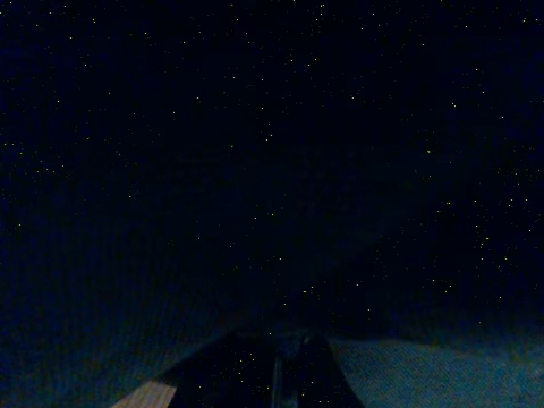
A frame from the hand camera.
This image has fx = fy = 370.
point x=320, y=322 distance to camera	12.6 centimetres
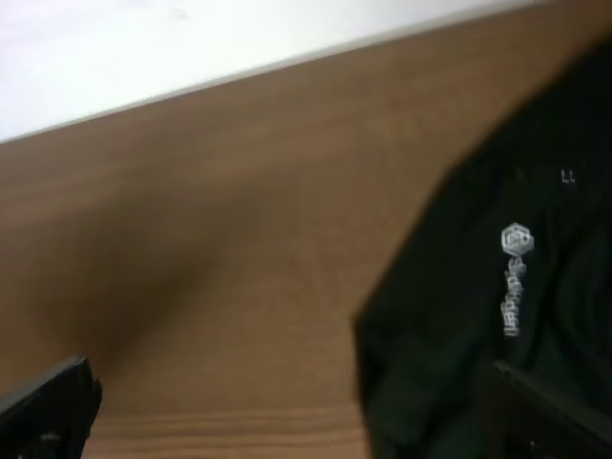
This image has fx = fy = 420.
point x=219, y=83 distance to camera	52.1 centimetres
